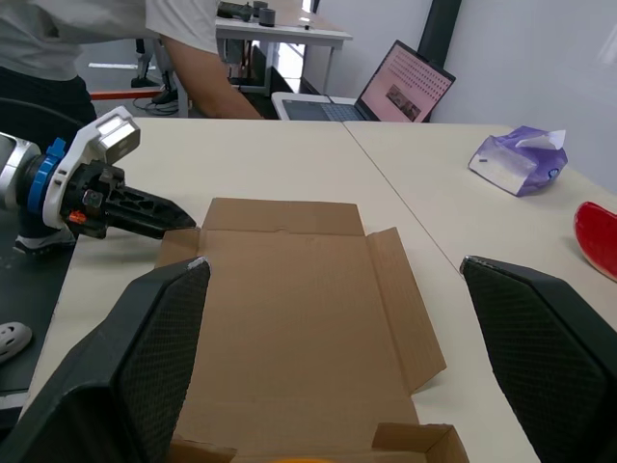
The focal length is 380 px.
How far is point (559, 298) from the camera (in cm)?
7.1
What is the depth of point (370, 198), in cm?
52.0
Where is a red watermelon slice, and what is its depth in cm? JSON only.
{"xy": [594, 222], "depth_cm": 45.2}
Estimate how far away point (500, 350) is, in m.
0.085
